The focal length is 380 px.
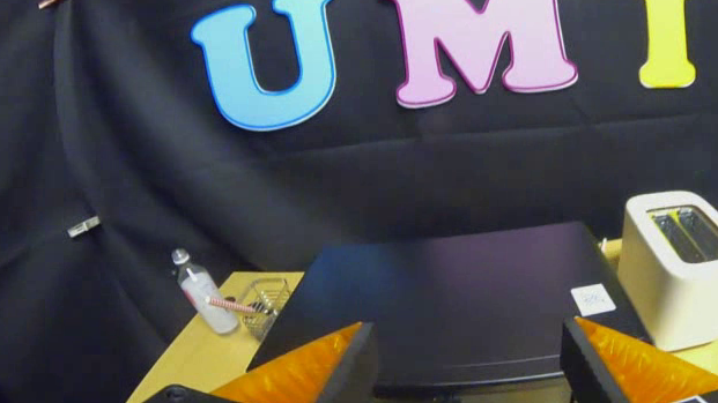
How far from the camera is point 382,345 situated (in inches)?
11.01

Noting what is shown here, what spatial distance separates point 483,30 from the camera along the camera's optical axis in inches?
23.46

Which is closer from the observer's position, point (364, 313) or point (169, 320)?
point (364, 313)

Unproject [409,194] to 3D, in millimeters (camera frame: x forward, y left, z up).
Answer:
(758, -101, 16)

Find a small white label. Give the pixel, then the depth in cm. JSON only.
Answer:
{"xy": [593, 300], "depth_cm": 24.7}

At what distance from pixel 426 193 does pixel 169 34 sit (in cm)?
71.4

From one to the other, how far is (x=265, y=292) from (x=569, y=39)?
0.831 metres

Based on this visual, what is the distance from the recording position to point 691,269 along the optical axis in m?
0.262

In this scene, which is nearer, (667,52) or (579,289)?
(579,289)

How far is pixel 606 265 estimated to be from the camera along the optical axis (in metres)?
0.279

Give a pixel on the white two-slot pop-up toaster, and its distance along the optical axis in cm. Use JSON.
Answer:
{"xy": [689, 270], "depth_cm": 26.4}

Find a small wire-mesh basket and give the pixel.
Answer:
(267, 306)

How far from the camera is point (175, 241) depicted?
2.861ft

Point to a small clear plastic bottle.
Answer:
(202, 292)

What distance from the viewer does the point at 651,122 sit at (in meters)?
0.590

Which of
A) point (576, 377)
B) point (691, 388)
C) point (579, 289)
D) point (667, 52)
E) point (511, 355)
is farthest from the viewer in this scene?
point (667, 52)

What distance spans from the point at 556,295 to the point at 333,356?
224mm

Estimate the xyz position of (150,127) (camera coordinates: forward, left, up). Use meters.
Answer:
(0.770, 0.499, 0.177)

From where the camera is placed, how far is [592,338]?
0.354 ft

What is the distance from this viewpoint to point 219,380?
51.3cm

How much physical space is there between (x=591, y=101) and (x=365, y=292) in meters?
0.599
